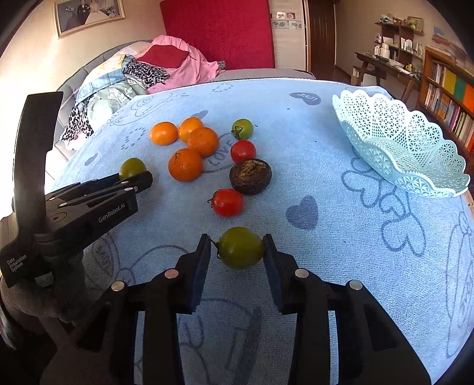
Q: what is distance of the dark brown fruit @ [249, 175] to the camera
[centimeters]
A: 16.7 centimeters
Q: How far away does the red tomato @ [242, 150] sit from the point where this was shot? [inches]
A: 7.6 inches
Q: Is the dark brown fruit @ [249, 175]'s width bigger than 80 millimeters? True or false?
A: false
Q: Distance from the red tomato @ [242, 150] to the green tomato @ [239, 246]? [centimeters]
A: 11.7 centimeters
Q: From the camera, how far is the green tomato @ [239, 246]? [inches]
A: 4.2 inches
